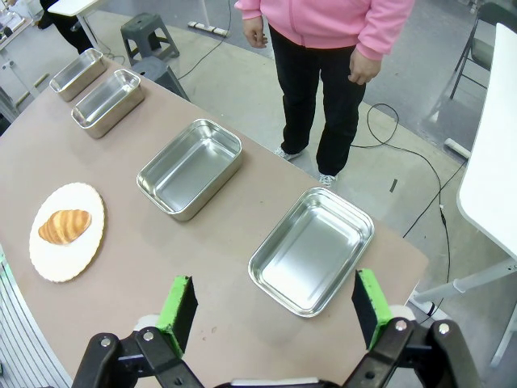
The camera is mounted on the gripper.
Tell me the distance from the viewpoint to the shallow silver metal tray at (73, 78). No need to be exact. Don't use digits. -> Sixty-nine centimetres.
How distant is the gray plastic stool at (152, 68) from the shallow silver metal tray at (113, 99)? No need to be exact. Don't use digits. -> Ninety centimetres.
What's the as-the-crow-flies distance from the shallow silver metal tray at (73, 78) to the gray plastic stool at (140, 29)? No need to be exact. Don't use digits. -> One hundred thirty-eight centimetres.
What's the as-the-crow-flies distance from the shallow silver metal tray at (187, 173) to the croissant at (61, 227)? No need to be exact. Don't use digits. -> Twenty-eight centimetres.
